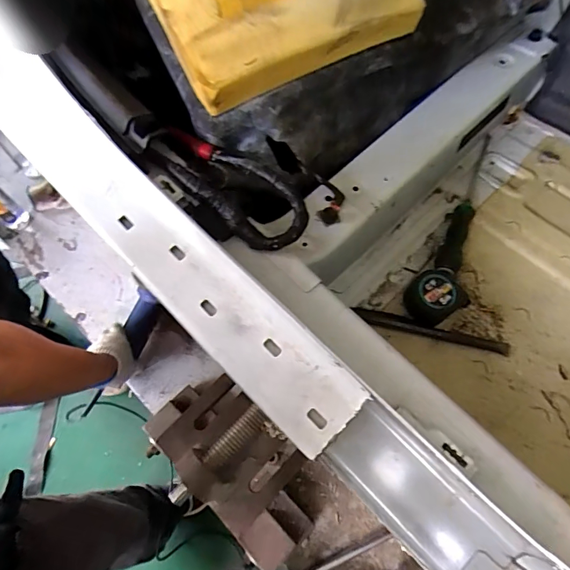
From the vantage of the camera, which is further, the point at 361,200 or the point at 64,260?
the point at 64,260

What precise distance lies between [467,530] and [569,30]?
679 millimetres

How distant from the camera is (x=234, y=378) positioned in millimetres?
415

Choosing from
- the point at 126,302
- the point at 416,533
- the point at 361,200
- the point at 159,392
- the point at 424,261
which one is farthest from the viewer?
the point at 126,302

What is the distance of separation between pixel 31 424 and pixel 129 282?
70.9 cm

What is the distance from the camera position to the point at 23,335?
505mm

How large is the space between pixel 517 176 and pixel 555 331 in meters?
0.238

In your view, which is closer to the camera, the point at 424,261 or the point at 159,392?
the point at 424,261

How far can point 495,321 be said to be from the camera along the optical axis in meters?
0.548

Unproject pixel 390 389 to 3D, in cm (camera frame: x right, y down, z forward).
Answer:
(10.1, 10.0, 39.8)

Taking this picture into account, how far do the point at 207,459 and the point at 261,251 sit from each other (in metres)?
0.269

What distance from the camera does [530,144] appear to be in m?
0.650

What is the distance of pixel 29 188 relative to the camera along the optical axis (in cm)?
102.4

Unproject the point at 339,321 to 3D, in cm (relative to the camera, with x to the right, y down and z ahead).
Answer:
(5.5, 3.7, 42.4)

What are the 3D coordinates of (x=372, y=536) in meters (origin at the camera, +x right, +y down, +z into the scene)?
(0.155, 0.445, 0.737)

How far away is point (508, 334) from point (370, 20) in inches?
16.22

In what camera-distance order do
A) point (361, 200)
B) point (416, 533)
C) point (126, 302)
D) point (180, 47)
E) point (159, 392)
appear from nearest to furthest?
point (416, 533)
point (180, 47)
point (361, 200)
point (159, 392)
point (126, 302)

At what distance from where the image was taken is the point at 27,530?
53.8 centimetres

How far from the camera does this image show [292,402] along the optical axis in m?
0.398

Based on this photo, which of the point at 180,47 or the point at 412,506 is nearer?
the point at 412,506

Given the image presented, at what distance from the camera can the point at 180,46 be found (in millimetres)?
453

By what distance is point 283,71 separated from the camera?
45.7 centimetres

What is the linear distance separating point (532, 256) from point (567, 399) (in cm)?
19.2
